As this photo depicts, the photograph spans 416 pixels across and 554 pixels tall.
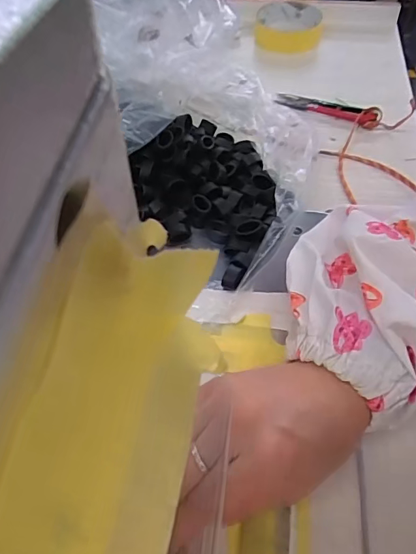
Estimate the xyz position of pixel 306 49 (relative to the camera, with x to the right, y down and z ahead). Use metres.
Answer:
(0.120, -0.277, 0.547)

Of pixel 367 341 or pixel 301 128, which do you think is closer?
pixel 367 341

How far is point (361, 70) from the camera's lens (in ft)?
1.806

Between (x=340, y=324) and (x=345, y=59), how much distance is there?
17.01 inches

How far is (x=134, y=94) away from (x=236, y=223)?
14.0 cm

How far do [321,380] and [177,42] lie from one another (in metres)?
0.313

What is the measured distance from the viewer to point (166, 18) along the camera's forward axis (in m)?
0.370

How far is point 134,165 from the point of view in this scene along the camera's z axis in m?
0.373

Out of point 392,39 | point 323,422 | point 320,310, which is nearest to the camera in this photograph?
point 323,422

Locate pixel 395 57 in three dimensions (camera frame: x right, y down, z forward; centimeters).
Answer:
(22.8, -26.7, 54.7)

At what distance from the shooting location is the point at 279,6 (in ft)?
1.890

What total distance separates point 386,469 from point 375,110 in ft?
1.096

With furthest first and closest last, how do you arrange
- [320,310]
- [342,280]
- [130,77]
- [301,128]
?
[301,128], [130,77], [342,280], [320,310]

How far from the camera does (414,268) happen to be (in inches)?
10.13

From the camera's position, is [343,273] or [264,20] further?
[264,20]

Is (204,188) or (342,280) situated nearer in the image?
(342,280)

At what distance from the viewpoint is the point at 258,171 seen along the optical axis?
1.268ft

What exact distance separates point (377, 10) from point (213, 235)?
0.420 meters

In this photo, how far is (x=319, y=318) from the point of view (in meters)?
0.253

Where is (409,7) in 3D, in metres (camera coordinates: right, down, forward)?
(1.065, -1.427, 2.376)

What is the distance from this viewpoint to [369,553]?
23.4 cm

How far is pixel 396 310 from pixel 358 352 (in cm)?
2.9

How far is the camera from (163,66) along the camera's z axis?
1.271 feet
